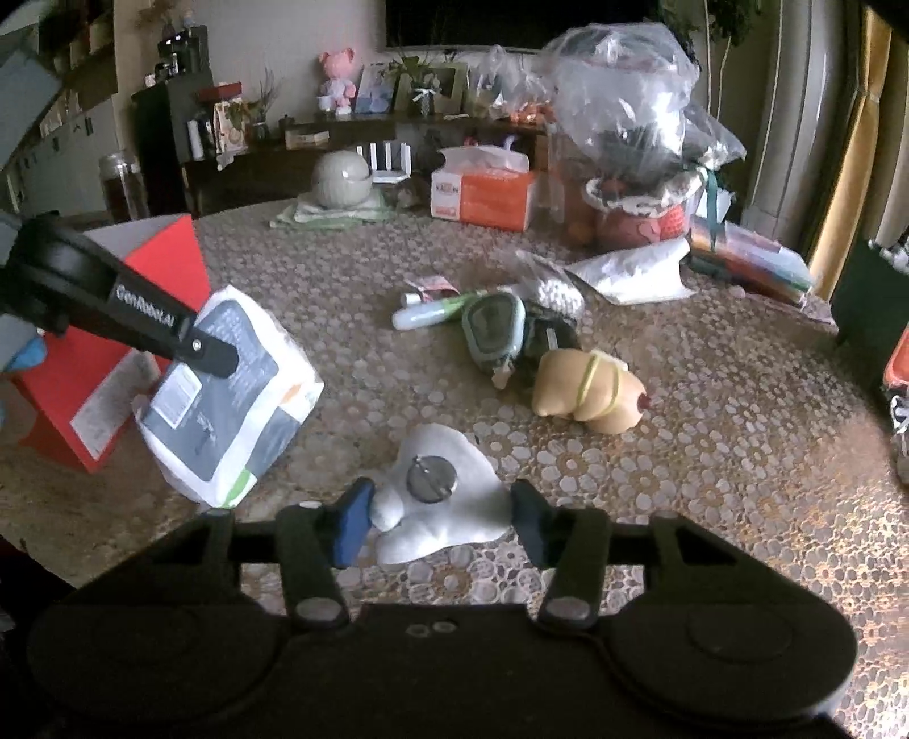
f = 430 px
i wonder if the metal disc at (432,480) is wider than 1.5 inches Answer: No
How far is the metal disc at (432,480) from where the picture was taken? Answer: 13.9 centimeters
